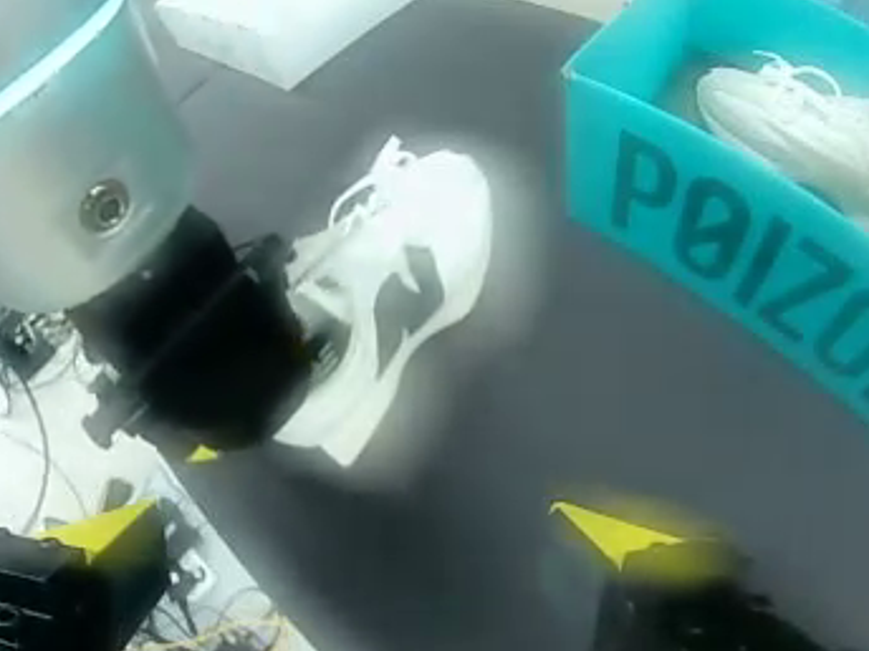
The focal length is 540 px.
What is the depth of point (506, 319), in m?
0.418
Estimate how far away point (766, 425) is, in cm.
30.8
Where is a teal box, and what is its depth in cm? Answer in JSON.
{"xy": [759, 256], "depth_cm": 28.3}
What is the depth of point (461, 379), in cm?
40.7
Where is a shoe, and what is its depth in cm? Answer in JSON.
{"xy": [392, 273], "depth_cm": 37.5}
